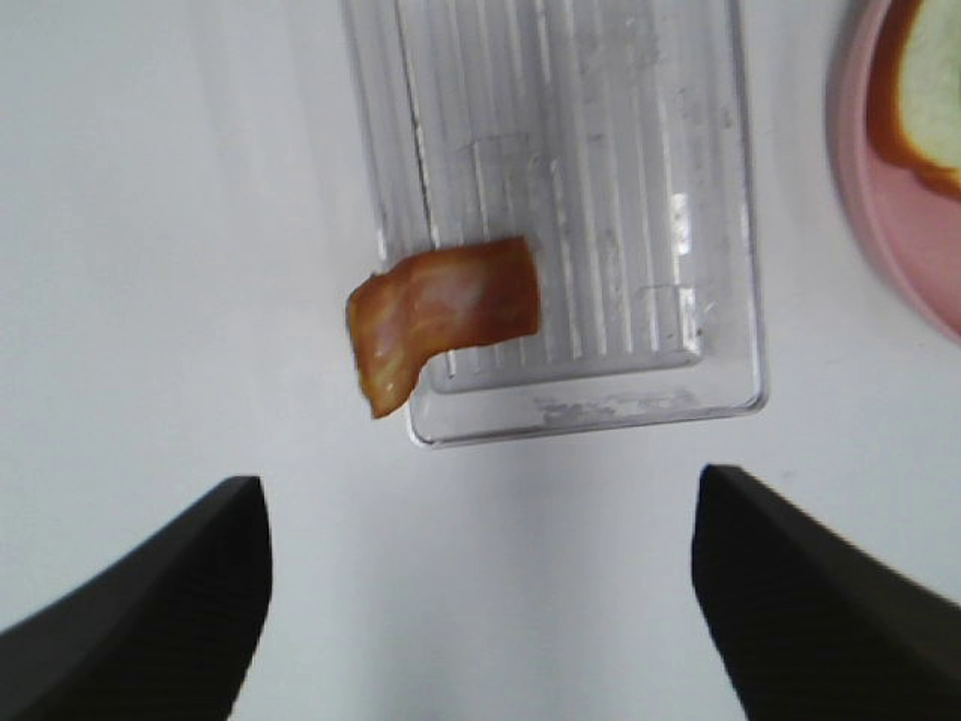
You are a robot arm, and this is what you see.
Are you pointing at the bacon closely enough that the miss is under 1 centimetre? No
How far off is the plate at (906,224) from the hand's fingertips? 26.6 centimetres
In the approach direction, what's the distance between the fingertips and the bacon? 18.7 centimetres
